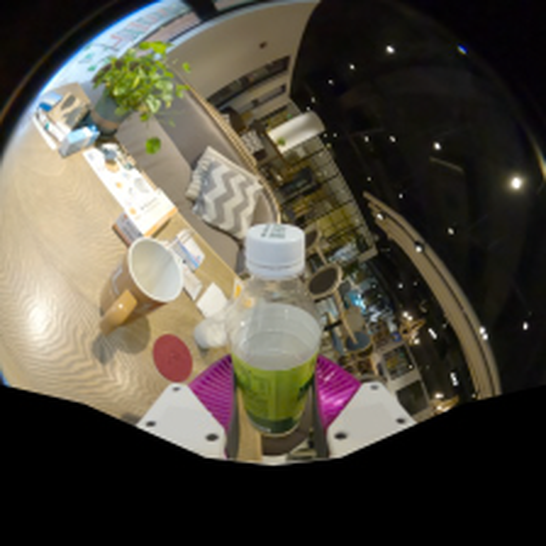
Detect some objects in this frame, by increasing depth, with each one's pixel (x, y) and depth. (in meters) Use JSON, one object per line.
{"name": "red round coaster", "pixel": [171, 357], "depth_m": 0.328}
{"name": "grey sofa", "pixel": [198, 127], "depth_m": 1.106}
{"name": "chevron pillow", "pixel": [196, 181], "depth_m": 1.117}
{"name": "chevron pillow", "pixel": [227, 198], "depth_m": 1.165}
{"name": "round stool", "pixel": [327, 279], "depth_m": 2.438}
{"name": "round stool", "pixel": [313, 237], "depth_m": 2.962}

